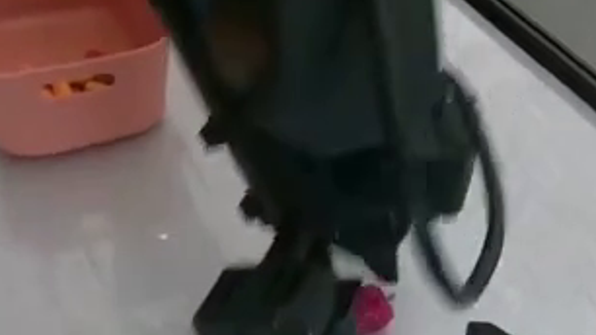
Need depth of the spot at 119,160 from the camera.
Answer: Approx. 45.9cm
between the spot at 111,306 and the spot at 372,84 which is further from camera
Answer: The spot at 111,306
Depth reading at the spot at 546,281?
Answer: Approx. 40.1cm
